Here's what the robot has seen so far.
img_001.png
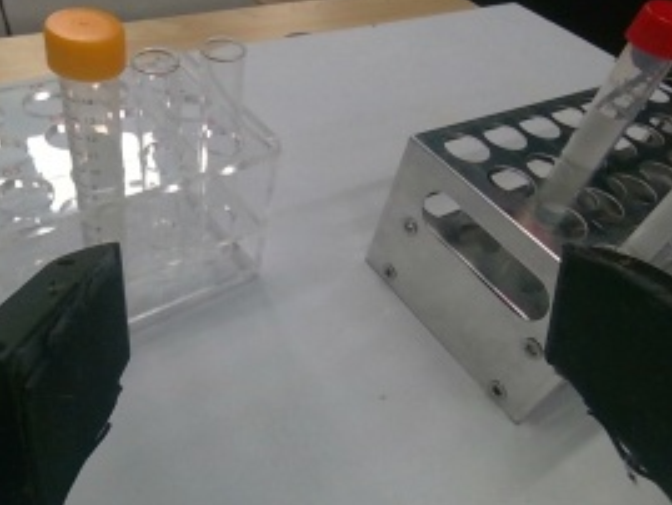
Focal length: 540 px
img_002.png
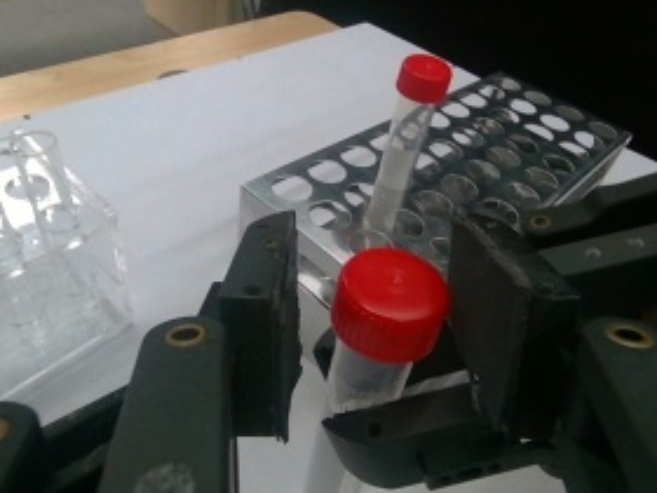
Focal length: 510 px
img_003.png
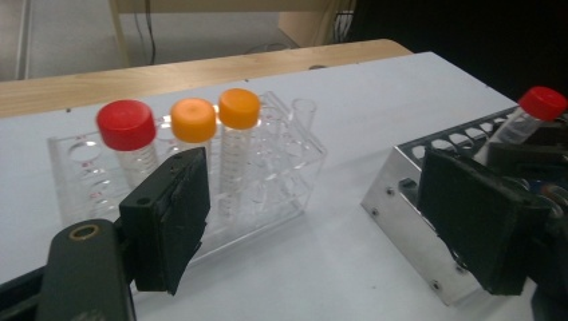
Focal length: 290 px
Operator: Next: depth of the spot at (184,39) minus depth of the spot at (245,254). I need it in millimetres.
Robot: 1698 mm
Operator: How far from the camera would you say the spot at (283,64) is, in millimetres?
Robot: 474 mm
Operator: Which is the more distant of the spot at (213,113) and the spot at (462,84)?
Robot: the spot at (462,84)
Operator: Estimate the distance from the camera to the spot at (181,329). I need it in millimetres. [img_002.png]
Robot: 74 mm
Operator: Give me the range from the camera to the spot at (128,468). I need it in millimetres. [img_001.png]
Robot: 178 mm
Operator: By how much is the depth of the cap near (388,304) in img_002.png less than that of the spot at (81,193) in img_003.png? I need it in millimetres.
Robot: 62 mm
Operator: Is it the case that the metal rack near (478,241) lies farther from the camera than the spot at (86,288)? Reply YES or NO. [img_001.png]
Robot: YES
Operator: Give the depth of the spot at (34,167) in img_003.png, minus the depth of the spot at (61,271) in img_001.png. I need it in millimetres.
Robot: 158 mm
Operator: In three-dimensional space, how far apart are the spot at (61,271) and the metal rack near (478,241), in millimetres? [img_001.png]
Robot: 176 mm
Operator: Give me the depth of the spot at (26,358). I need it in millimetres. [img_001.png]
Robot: 60 mm
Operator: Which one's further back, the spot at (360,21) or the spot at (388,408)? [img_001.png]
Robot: the spot at (360,21)
